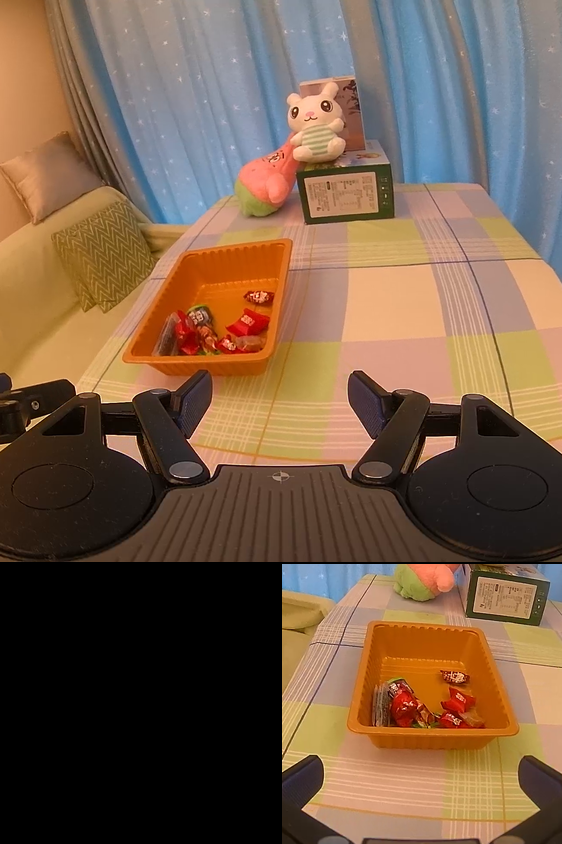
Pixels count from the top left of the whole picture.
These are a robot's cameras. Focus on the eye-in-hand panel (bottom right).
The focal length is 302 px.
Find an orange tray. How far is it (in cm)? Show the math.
Position in the image: (365, 671)
Opposite edges: (355, 683), (505, 690)
Apparent size = √((505 - 355)² + (690 - 683)²) = 150 px
Physical size ≈ 21.3 cm
Depth = focal length · physical size / apparent size = 302 · 21.3 / 150 = 42.9 cm
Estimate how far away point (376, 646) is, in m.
0.531
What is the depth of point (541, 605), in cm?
70.1
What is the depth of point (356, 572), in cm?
119.4
